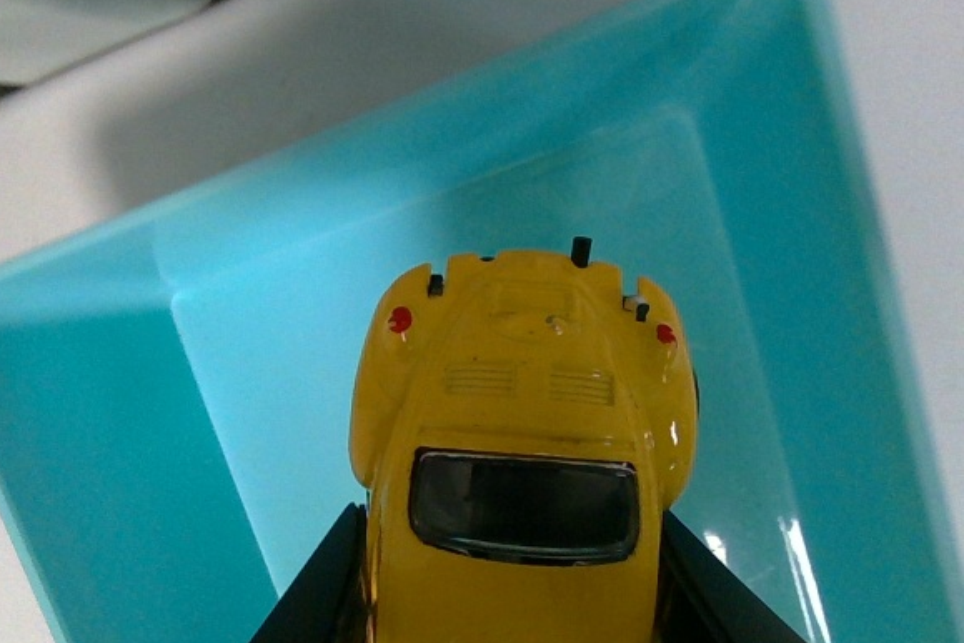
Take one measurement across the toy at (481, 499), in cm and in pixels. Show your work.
Actual size ≈ 3.8 cm
Endpoints: (370, 500), (675, 498)
Apparent size = √((675 - 370)² + (500 - 498)²) = 305 px
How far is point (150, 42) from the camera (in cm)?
26.2
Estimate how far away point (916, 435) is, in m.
0.147
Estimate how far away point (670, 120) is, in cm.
23.2
